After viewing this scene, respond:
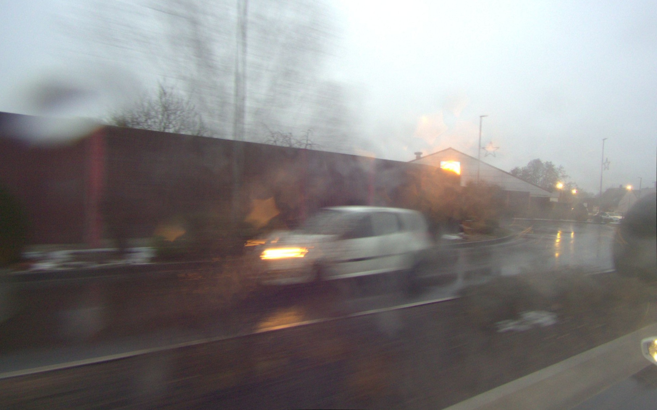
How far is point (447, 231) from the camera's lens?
1464cm

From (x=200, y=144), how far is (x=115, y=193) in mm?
635

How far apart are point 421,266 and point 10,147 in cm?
979

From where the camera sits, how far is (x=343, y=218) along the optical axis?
236 centimetres

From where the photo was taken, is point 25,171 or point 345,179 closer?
point 345,179

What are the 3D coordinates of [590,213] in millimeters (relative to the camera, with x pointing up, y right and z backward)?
(-625, 27717, -36050)

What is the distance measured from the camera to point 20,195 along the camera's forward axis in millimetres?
7989

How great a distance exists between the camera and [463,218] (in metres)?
18.4

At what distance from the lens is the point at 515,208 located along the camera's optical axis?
3644cm

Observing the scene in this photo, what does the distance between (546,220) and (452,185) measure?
987 inches

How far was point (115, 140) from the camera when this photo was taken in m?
1.81

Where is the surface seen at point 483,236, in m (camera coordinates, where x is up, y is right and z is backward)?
(-1.15, 6.24, -13.79)

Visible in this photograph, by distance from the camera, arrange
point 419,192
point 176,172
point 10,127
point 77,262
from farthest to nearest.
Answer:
point 419,192 > point 10,127 > point 77,262 > point 176,172

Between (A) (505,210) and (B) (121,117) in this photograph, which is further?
(A) (505,210)

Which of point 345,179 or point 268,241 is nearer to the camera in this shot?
point 345,179

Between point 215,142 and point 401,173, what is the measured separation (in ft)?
41.9

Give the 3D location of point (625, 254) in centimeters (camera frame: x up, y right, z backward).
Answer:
(-86, 570, -651)

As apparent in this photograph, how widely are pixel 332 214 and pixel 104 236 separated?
1.37 m

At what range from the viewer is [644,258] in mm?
6280

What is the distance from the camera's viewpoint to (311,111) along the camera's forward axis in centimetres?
271

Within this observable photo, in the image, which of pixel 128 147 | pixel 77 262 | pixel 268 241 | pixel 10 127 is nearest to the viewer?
pixel 128 147

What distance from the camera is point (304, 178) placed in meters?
2.56

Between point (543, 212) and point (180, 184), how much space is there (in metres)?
42.4
